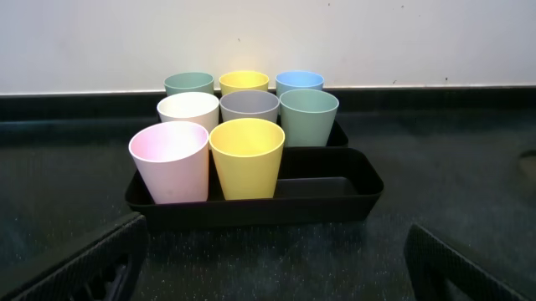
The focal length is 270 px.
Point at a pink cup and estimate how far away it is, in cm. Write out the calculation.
Position in the image: (168, 147)
Edges: (168, 122), (168, 202)
Apparent size = 202 − 122 = 80 px
Real size ≈ 8.5 cm
Distance from the camera = focal length × real size / apparent size = 270 × 8.5 / 80 = 28.7 cm
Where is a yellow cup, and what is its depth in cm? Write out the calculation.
Position in the image: (246, 139)
Edges: (246, 118), (250, 198)
Apparent size = √((250 − 246)² + (198 − 118)²) = 80 px
Real size ≈ 8.8 cm
Distance from the camera = focal length × real size / apparent size = 270 × 8.8 / 80 = 29.7 cm
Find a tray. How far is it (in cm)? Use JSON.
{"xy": [330, 184], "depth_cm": 34.3}
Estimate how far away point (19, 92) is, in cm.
46.3
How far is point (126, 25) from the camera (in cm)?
41.7
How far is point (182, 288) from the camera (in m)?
0.231
